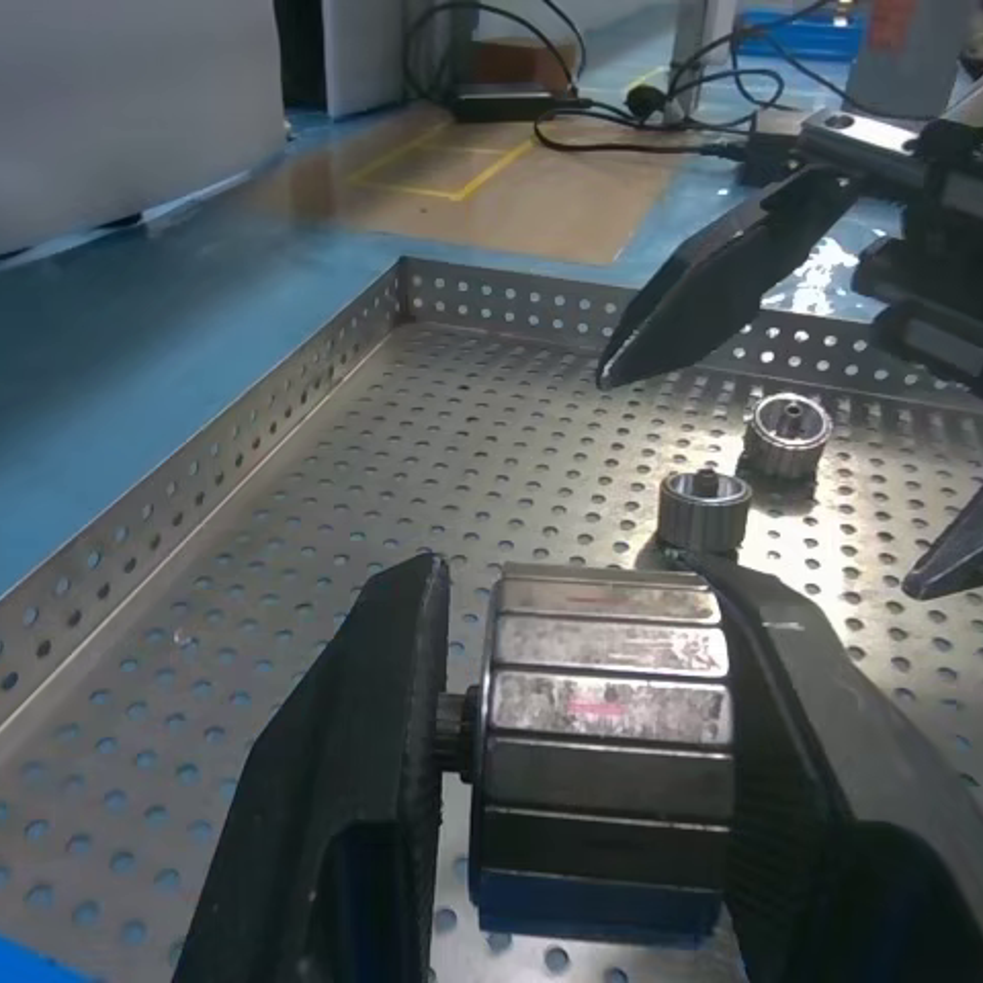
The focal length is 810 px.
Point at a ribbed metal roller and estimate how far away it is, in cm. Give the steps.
Pixel: (605, 685)
Edges: (594, 936), (614, 572)
Apparent span = √((614 − 594)² + (936 − 572)²) = 365 px
True span ≈ 3.6 cm
Depth = focal length × true span / apparent span = 810 × 3.6 / 365 = 8.0 cm
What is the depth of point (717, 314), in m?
0.172
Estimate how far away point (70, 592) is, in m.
0.281
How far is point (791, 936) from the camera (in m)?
0.065
